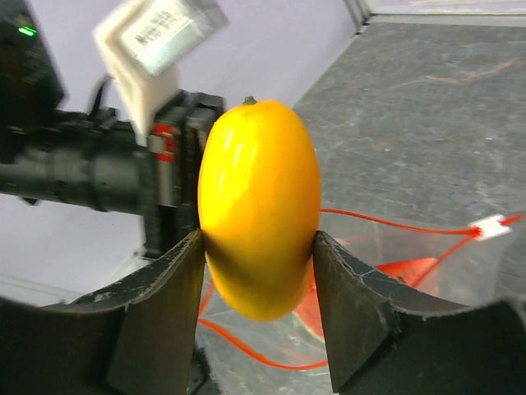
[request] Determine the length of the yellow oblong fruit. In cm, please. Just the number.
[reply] 9.7
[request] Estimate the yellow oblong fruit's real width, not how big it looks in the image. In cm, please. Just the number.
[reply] 5.2
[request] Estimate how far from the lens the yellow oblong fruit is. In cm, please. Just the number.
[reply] 12.1
